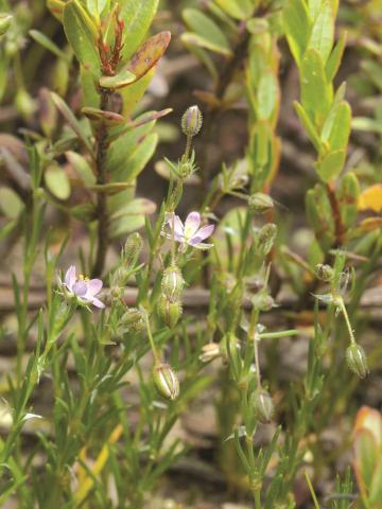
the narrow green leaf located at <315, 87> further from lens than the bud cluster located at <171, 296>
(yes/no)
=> yes
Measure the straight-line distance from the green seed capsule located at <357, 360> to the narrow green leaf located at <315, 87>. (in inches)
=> 2.0 inches
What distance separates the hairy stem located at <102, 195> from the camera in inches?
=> 8.9 inches
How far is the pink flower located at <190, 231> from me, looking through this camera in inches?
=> 7.9 inches
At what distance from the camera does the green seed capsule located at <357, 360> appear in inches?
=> 7.7 inches
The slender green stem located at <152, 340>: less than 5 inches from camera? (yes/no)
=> no
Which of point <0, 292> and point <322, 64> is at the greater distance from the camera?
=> point <0, 292>
